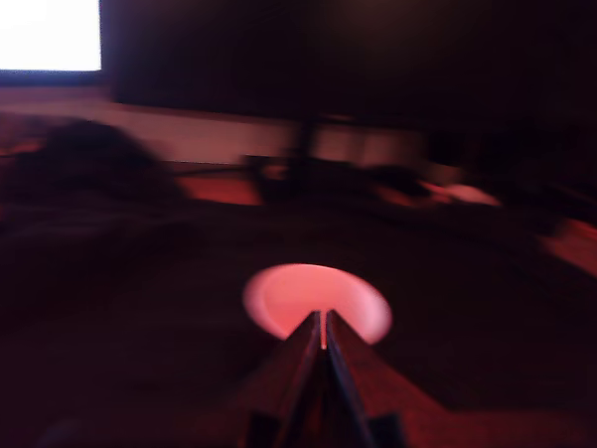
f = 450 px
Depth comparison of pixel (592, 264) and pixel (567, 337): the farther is pixel (592, 264).
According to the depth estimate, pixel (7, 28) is fifty-five centimetres from the camera.
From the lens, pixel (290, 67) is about fifty-six centimetres away.
